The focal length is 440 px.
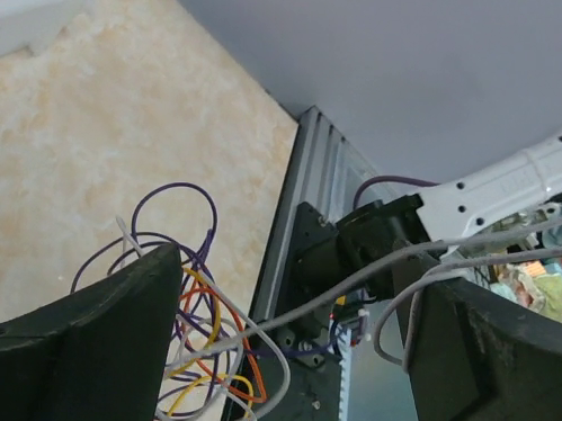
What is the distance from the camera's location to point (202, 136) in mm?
471

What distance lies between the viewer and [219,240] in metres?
0.426

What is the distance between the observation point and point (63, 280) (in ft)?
0.983

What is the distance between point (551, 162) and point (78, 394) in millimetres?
418

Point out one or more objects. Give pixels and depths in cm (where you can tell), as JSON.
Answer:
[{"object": "taut white cable", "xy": [399, 258]}, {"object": "white compartment tray", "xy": [5, 16], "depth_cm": 26.9}]

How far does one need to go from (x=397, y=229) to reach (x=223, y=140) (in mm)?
218

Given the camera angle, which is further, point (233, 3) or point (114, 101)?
point (233, 3)

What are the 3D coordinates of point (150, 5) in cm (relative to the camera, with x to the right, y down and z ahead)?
(-15.1, -23.8, 49.8)

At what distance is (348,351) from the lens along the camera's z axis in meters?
0.498

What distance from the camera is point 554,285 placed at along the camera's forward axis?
257.4 centimetres

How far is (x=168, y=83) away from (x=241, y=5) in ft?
0.686

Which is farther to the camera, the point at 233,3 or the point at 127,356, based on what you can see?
the point at 233,3

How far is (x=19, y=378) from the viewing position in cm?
6.1

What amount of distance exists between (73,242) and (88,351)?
0.260 m

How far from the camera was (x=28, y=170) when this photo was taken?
0.312 meters

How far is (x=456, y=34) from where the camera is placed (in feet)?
1.913

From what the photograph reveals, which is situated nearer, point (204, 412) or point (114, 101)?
point (204, 412)

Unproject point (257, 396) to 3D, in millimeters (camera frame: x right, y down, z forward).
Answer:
(-20, 158, 376)
